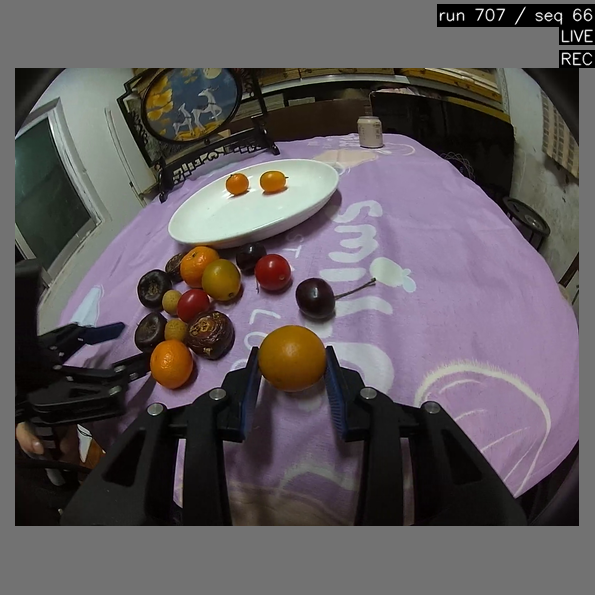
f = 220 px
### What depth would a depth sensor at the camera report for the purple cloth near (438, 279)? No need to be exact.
15 cm

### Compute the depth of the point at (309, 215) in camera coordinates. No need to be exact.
22 cm

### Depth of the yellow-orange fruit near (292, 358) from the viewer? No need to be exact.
10 cm

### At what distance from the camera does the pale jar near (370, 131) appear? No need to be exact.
40 cm

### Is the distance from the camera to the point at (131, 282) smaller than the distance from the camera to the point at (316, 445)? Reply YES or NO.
NO

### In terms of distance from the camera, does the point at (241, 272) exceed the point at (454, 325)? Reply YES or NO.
YES

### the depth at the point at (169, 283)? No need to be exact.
21 cm

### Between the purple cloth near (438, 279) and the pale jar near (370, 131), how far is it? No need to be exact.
48 cm

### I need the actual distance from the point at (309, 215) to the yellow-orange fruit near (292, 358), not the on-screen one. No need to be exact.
17 cm

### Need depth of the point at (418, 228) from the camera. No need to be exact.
20 cm

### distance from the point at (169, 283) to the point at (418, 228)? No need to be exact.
28 cm

